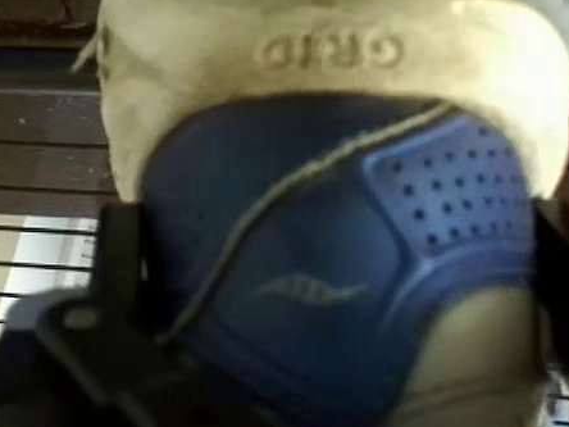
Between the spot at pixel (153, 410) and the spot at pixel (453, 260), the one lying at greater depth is the spot at pixel (453, 260).
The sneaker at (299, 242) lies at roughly 0.13 metres from the camera.
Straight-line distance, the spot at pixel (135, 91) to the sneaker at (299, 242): 0.04 metres.
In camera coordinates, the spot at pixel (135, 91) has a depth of 0.15 metres.
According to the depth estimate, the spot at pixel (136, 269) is 0.14 metres from the camera.
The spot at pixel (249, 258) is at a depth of 0.13 metres.
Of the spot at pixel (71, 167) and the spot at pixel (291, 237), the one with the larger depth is the spot at pixel (71, 167).
